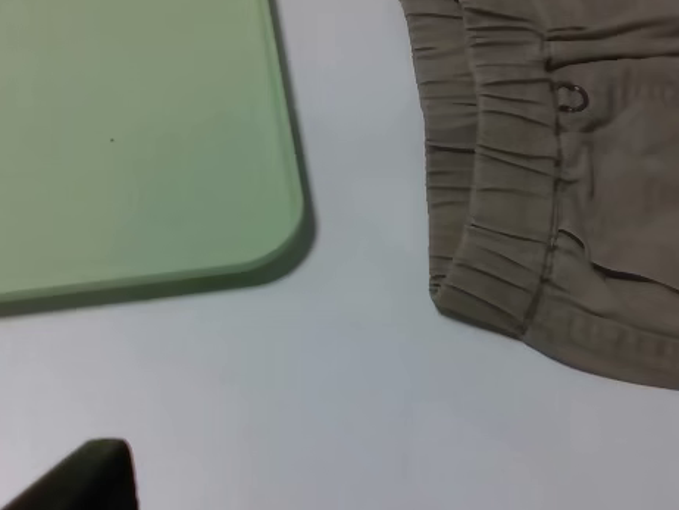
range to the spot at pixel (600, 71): 466 mm.
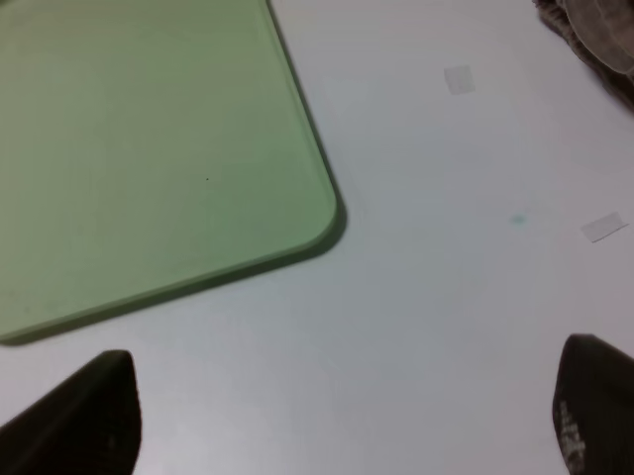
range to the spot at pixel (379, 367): 354 mm.
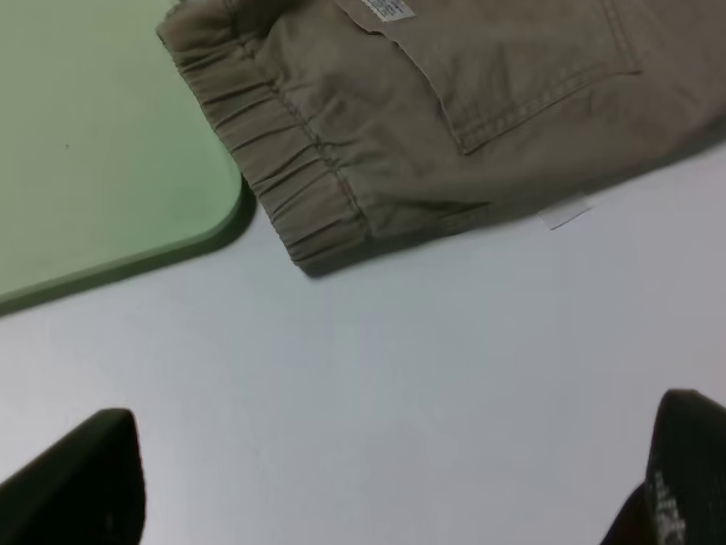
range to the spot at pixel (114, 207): 384 mm.
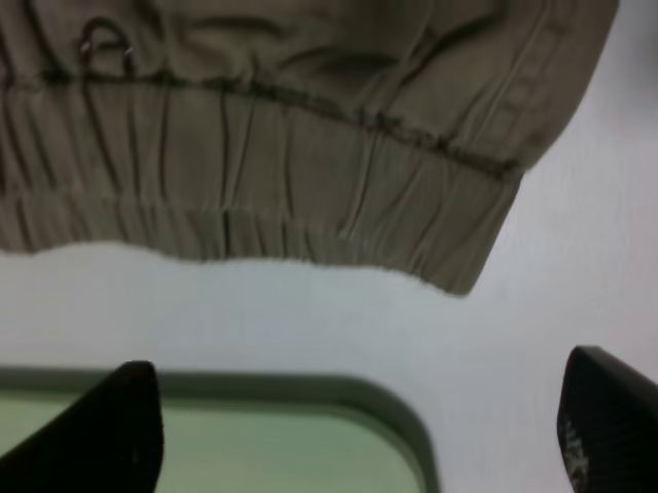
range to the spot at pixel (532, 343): 213 mm.
